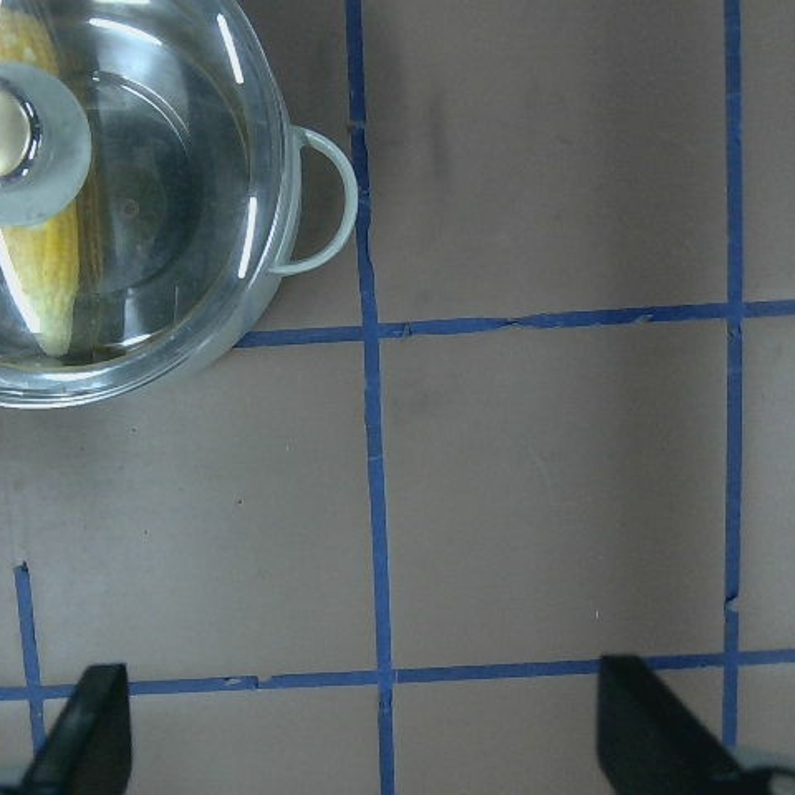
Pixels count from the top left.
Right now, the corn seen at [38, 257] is 319 millimetres from the gripper tips.
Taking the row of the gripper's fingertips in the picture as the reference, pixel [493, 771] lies below it.
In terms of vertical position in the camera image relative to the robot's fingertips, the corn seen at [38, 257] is further up.
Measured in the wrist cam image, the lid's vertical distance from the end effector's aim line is 127 millimetres up.
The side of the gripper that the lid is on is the left.
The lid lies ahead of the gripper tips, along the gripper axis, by 174 millimetres.
